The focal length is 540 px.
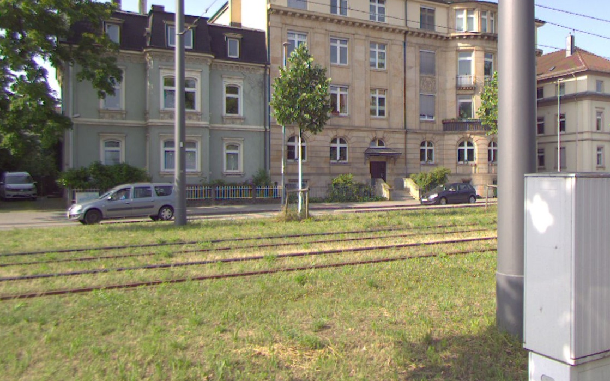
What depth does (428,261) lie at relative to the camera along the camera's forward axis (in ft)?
28.1

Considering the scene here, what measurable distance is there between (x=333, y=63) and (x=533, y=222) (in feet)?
129

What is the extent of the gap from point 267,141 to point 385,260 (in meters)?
31.1

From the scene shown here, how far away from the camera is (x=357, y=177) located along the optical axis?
42388mm

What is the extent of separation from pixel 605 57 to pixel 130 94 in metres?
54.0

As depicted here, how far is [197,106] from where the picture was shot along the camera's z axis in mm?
35859

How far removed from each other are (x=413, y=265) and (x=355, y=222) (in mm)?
7177

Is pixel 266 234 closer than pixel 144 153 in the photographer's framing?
Yes

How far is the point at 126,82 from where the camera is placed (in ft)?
116

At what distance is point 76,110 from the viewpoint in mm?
33989

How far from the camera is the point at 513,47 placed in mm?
4569

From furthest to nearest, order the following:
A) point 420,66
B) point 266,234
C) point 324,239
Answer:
1. point 420,66
2. point 266,234
3. point 324,239

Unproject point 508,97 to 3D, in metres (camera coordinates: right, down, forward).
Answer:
(1.78, -0.77, 4.52)

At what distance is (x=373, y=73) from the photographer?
42.9m

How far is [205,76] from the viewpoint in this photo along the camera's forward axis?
36.1 metres

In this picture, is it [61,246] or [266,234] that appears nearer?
[61,246]

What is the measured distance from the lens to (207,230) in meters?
13.7

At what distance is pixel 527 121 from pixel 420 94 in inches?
1655

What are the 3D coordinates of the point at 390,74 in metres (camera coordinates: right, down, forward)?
(7.09, -9.21, 43.56)

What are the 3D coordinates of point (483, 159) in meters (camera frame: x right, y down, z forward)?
(15.37, -2.51, 44.80)

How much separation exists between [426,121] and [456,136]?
9.52 ft

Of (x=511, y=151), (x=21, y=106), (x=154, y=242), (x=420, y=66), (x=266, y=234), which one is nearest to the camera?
(x=511, y=151)
